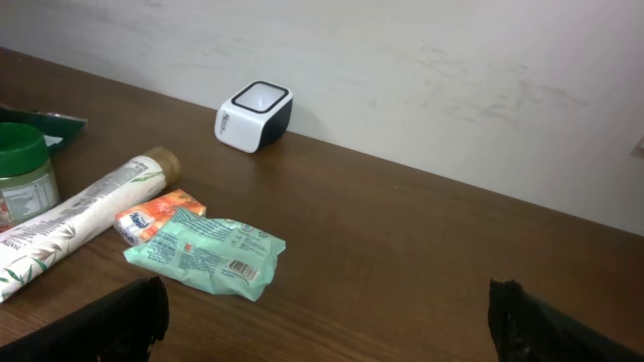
The distance from the fingertips to the cream tube is 29.2 centimetres.
Seen from the wrist camera, the green-lidded jar is offset from the fingertips by 27.4 centimetres left.
Measured against the claw, the pale green packet lies left.
The scene depth at the green-lidded jar is 30.2 centimetres.
The axial distance from the jaws to the pale green packet is 16.4 centimetres.
